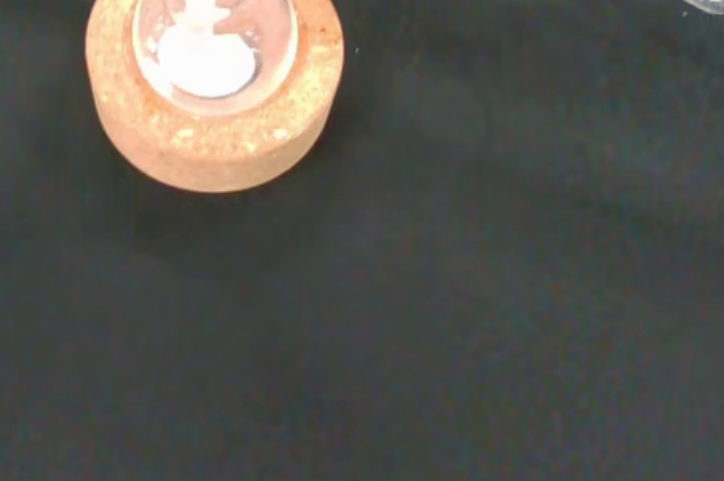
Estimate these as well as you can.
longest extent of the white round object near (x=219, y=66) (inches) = 1
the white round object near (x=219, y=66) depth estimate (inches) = 11
